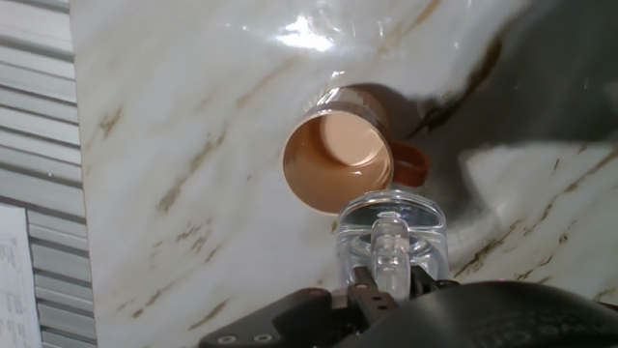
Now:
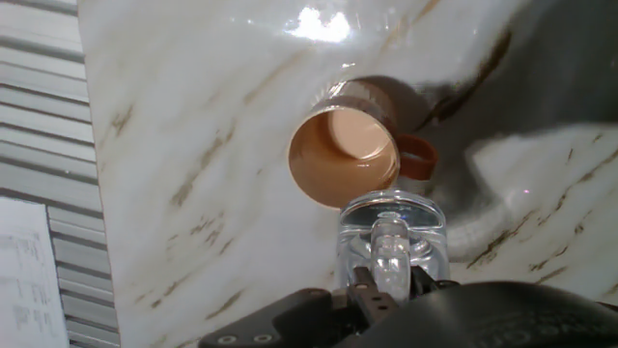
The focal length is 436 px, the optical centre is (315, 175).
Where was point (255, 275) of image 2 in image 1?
[241, 283]
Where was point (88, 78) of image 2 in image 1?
[77, 78]
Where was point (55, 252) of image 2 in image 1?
[33, 259]
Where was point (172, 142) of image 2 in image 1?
[161, 146]
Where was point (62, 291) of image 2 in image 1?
[38, 300]
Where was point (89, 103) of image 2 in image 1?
[76, 104]
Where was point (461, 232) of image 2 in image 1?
[453, 238]
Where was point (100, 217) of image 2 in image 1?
[83, 222]
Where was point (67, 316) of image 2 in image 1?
[42, 327]
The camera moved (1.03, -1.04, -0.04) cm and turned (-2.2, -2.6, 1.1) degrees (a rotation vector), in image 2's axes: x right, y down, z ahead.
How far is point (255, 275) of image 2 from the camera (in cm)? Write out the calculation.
Same point in image 1: (241, 283)
Lens distortion: small
Corrected for the turn = (241, 283) rotated by (2.2, 2.6, -1.1) degrees = (264, 266)
Disparity in x = 264 − 255 = 9 px, too small to triangulate
Depth ≈ 50.7 cm
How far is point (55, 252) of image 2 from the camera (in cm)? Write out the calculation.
Same point in image 1: (33, 259)
Lens distortion: small
Corrected for the turn = (33, 259) rotated by (2.2, 2.6, -1.1) degrees = (63, 245)
Disparity in x = 63 − 55 = 8 px, too small to triangulate
Depth ≈ 55.9 cm
